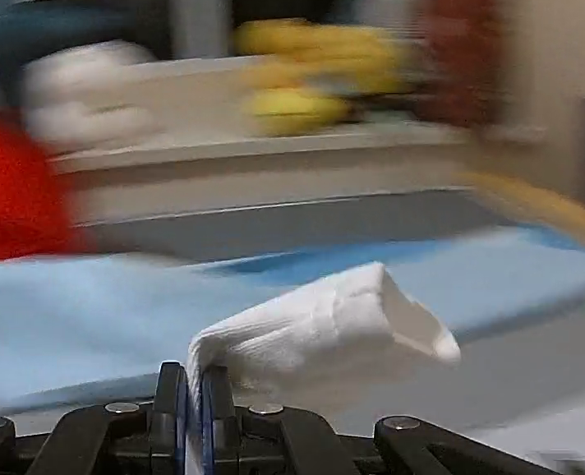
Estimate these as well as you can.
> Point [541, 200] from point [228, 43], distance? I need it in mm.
1286
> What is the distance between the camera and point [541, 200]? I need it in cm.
112.3
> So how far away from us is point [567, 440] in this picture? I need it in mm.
514
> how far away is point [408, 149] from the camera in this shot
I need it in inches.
52.3
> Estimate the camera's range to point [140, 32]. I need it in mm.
1940
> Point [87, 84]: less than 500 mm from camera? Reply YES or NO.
NO
